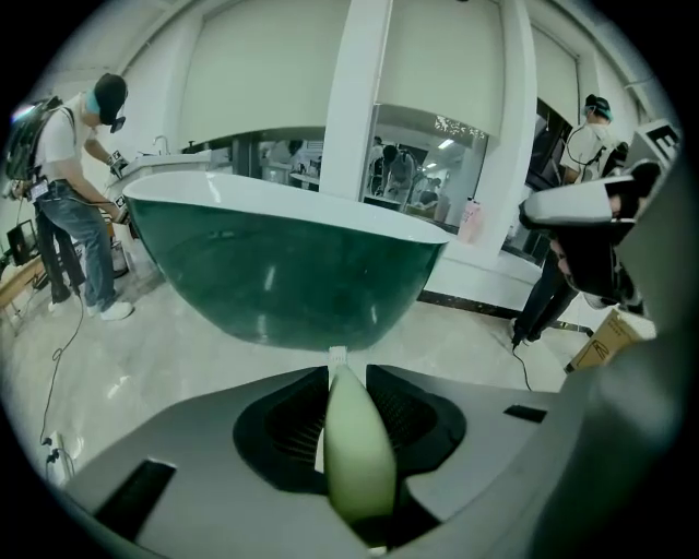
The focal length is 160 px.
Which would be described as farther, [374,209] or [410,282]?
[374,209]

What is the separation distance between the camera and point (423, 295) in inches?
39.58

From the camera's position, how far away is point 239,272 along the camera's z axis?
355 mm

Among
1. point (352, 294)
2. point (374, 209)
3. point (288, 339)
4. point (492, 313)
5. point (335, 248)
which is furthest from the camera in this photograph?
point (492, 313)

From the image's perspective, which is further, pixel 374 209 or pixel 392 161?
pixel 392 161

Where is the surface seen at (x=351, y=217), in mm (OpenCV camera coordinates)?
(6, -311, 798)

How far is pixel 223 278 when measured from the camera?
368 millimetres

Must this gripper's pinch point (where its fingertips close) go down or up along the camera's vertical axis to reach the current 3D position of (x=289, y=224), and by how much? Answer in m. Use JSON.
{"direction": "up", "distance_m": 0.157}

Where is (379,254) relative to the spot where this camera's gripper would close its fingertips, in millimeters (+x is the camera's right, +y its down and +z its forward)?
(53, -104, 223)

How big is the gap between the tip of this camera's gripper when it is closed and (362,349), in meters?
0.616

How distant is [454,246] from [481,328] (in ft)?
1.799

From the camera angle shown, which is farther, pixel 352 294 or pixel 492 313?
pixel 492 313

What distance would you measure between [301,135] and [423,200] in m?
0.987

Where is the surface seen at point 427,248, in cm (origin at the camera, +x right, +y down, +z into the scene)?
(17.2, -6.9, 34.3)

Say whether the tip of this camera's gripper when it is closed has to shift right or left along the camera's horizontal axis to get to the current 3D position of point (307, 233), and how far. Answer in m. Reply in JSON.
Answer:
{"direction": "left", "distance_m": 0.089}

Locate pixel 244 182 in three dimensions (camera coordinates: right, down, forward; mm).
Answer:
(-601, -551, 765)

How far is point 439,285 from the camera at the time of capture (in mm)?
955

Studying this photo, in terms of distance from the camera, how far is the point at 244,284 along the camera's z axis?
0.376 m

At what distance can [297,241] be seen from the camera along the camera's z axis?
0.313m

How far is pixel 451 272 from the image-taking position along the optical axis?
900 mm

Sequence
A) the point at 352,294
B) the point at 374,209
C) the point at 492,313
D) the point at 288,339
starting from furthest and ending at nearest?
1. the point at 492,313
2. the point at 374,209
3. the point at 288,339
4. the point at 352,294

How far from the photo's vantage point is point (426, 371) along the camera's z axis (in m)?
0.608

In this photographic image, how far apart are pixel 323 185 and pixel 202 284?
2.369 feet

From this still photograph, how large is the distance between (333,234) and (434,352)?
0.725 meters

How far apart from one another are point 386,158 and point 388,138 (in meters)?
0.145

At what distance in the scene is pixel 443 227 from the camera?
1077mm

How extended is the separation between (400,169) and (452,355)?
119.8 cm
